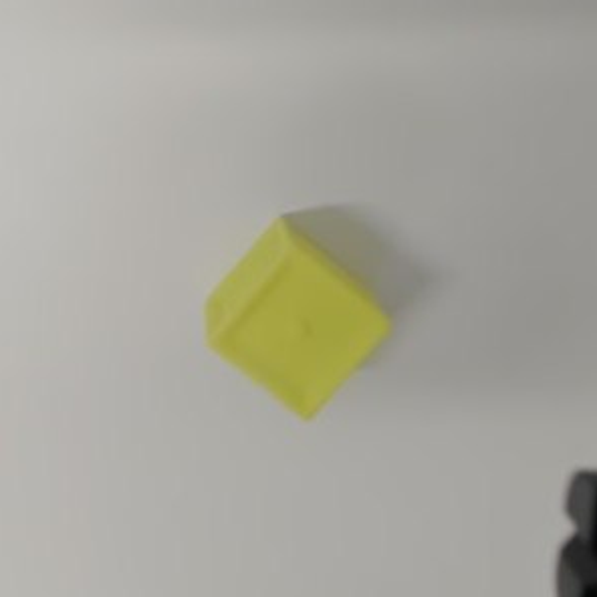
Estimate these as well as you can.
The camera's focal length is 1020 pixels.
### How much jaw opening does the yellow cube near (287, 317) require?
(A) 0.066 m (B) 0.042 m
(A) 0.066 m

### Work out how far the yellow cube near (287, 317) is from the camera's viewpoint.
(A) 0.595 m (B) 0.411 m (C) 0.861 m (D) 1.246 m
(B) 0.411 m

